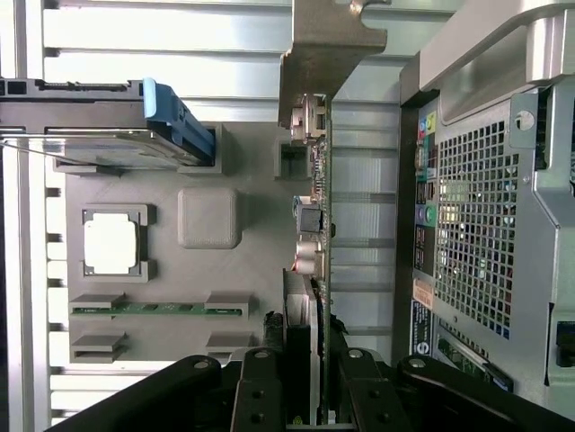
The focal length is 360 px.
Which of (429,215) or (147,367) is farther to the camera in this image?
(147,367)

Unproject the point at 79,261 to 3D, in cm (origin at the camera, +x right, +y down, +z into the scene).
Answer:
(-17.2, 3.4, 29.2)

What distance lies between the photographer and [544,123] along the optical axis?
159 mm

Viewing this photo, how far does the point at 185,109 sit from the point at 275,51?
0.151 metres

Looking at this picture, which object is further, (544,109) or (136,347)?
(136,347)

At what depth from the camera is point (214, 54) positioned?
0.304 m

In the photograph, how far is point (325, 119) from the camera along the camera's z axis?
5.13 inches

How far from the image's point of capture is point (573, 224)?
0.476 ft

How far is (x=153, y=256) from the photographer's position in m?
0.305

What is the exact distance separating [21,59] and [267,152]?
8.93 inches

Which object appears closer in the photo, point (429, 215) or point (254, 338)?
point (429, 215)

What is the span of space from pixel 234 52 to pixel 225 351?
252 millimetres

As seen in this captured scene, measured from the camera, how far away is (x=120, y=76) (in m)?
0.305

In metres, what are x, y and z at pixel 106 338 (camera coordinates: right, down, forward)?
(-0.153, 0.101, 0.299)

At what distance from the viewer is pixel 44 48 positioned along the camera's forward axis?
0.304 meters

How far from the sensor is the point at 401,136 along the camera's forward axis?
0.292m

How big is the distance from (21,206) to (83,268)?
84 millimetres
